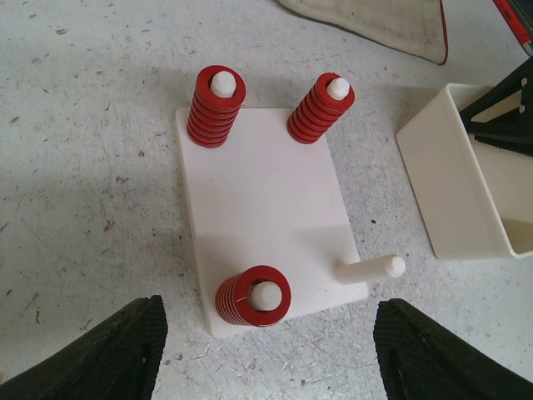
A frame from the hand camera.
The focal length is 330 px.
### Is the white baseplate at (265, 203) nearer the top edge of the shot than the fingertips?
Yes.

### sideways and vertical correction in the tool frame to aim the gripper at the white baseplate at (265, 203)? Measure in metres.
Left 0.007 metres, then down 0.030 metres.

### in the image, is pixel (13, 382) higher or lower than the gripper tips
Lower.

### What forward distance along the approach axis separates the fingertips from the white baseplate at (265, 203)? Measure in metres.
About 0.141 metres.

